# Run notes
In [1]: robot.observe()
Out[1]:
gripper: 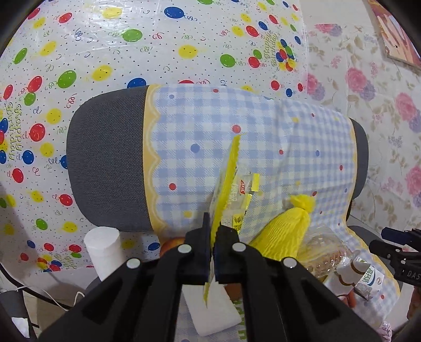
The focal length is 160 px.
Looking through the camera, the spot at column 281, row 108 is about 290 mm away.
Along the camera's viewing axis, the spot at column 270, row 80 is 477 mm out.
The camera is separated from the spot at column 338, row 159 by 339 mm.
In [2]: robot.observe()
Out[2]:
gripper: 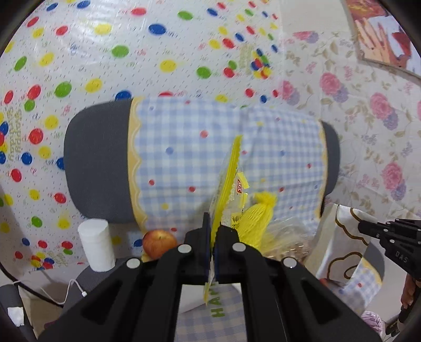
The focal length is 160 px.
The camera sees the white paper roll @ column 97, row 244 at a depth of 247 mm.
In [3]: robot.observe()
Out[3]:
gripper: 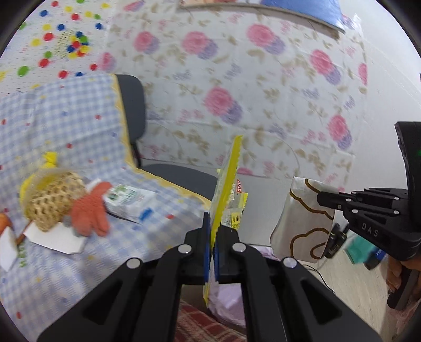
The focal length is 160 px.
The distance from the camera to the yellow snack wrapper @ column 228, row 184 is 91 mm.
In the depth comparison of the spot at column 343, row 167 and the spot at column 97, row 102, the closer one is the spot at column 97, row 102.
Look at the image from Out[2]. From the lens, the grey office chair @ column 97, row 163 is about 277 mm away.
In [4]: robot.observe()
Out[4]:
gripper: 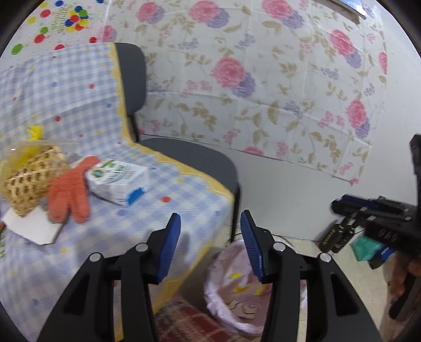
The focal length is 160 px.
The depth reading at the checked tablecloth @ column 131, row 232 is 183 mm.
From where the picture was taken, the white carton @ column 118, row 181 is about 211 mm away.
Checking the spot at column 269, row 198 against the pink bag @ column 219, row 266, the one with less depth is the pink bag @ column 219, row 266.
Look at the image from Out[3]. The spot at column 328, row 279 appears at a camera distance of 567 mm.
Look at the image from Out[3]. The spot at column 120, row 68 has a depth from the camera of 559 mm.
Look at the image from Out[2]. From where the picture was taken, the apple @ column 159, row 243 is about 320 mm away.
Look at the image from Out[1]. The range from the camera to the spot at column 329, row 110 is 339 mm.
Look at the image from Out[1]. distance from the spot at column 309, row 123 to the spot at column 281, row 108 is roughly 86 mm
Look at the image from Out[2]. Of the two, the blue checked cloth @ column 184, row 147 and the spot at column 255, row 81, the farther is the spot at column 255, row 81.
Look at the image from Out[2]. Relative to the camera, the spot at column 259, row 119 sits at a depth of 374 mm.
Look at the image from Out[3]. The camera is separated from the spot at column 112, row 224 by 262 mm.
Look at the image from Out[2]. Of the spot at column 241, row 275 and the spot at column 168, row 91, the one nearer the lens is the spot at column 241, row 275.
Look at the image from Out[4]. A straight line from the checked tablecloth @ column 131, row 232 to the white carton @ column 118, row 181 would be 77 mm long.
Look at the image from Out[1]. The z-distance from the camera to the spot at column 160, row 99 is 250 mm.
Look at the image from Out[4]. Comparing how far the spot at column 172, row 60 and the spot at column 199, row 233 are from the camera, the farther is the spot at column 172, row 60.
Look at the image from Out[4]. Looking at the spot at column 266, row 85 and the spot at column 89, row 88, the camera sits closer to the spot at column 89, row 88.
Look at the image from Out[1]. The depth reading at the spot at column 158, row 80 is 322 mm.
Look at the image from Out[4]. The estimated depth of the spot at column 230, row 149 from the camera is 598 mm.
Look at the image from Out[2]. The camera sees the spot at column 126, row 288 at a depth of 48 mm.
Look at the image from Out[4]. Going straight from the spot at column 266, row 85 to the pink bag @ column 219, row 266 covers 545 mm.
